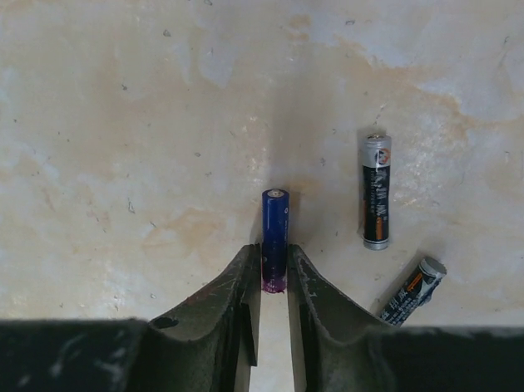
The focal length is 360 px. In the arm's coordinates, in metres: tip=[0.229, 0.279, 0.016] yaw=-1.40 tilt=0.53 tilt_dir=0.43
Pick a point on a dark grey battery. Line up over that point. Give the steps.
Dark grey battery: pixel (376, 192)
Spot straight below the gripper: (271, 251)
Gap right in the picture ≈ 0.039 m
Gap up in the picture ≈ 0.030 m
Picture right, in the arm's axes = (cos(yaw), sin(yaw)) = (cos(-1.40), sin(-1.40)) = (0.170, -0.985)
Picture up, in the arm's axes = (-sin(yaw), cos(yaw)) = (0.985, 0.170)
Move = gap right × picture right + gap up × picture up = 0.039 × (0.170, -0.985) + 0.030 × (0.985, 0.170) = (0.036, -0.033) m
New position = tip + move = (0.229, 0.279) + (0.036, -0.033) = (0.265, 0.246) m
Length of the move = √(0.036² + (-0.033)²) = 0.049 m
Already lined up (within 0.02 m)? 0.049 ≥ 0.02, so no
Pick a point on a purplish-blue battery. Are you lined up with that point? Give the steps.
Purplish-blue battery: pixel (275, 219)
Spot straight below the gripper: (271, 251)
Gap right in the picture ≈ 0.003 m
Gap up in the picture ≈ 0.017 m
Picture right, in the arm's axes = (cos(yaw), sin(yaw)) = (cos(-1.40), sin(-1.40)) = (0.170, -0.985)
Picture up, in the arm's axes = (-sin(yaw), cos(yaw)) = (0.985, 0.170)
Move = gap right × picture right + gap up × picture up = 0.003 × (0.170, -0.985) + 0.017 × (0.985, 0.170) = (0.017, 0.000) m
New position = tip + move = (0.229, 0.279) + (0.017, 0.000) = (0.246, 0.279) m
Length of the move = √(0.017² + 0.000²) = 0.017 m
Lined up (within 0.02 m)? 0.017 < 0.02, so yes
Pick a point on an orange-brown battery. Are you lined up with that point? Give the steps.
Orange-brown battery: pixel (413, 290)
Spot straight below the gripper: (271, 251)
Gap right in the picture ≈ 0.058 m
Gap up in the picture ≈ -0.010 m
Picture right, in the arm's axes = (cos(yaw), sin(yaw)) = (cos(-1.40), sin(-1.40)) = (0.170, -0.985)
Picture up, in the arm's axes = (-sin(yaw), cos(yaw)) = (0.985, 0.170)
Move = gap right × picture right + gap up × picture up = 0.058 × (0.170, -0.985) + (-0.010) × (0.985, 0.170) = (0.000, -0.059) m
New position = tip + move = (0.229, 0.279) + (0.000, -0.059) = (0.229, 0.220) m
Length of the move = √(0.000² + (-0.059)²) = 0.059 m
Lined up (within 0.02 m)? 0.059 ≥ 0.02, so no
